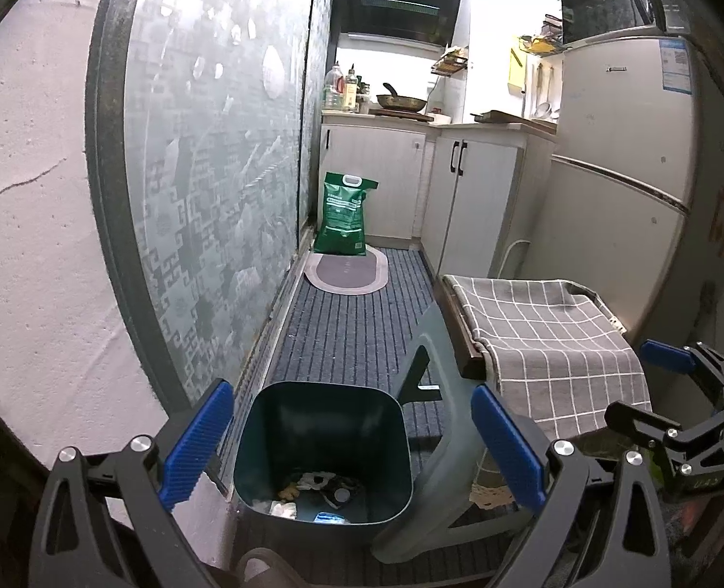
Tell me the distance from the viewpoint to pixel [514, 81]. Answer in mm. A rough figure will do. Return JSON. Answer: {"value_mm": 1135}
Pixel [196, 299] is how far from the camera (mm)? A rough figure will do. Return JSON. Answer: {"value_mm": 390}
Compute the depth of pixel [254, 349] in camera coordinates. Answer in mm. A rough figure will do. Return JSON. Answer: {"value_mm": 687}
Taking depth into account, what's the distance between pixel [453, 232] and pixel [336, 333] (mm)? A rough figure will do. Return JSON. Answer: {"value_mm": 586}
Can you tell if pixel [336, 333] is more than 500 millimeters away from the camera? Return JSON. Answer: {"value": true}
